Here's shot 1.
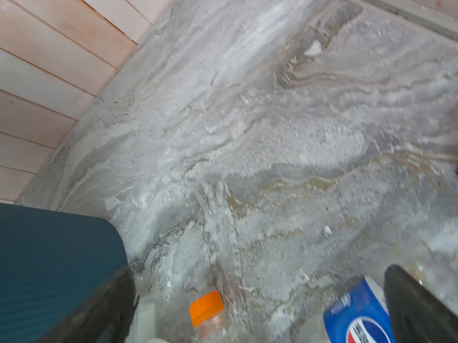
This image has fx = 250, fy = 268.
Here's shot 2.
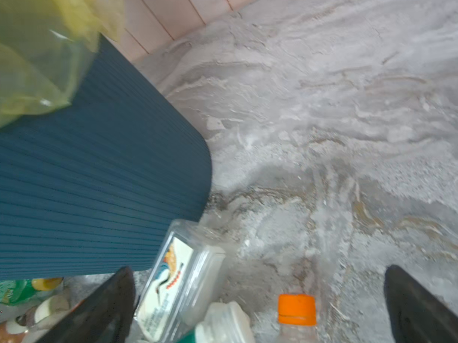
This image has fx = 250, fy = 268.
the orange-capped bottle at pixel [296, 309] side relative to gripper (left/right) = right
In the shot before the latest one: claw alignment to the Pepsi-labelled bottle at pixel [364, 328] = right 7 cm; down 8 cm
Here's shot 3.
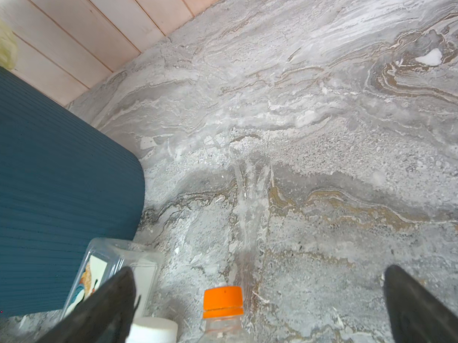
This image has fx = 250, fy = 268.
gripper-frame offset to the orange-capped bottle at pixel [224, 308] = left 2 cm; down 10 cm; forward 5 cm
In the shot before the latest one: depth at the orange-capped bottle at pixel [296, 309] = 19 cm
